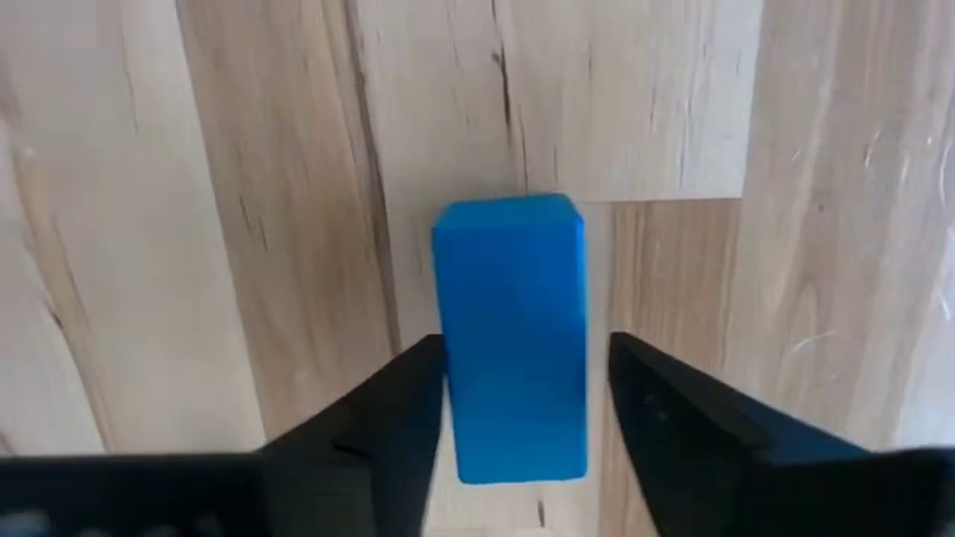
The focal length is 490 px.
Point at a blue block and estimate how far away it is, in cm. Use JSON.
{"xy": [505, 240], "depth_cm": 9.1}
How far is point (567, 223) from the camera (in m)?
0.091
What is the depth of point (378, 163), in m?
0.119
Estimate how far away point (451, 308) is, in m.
0.095
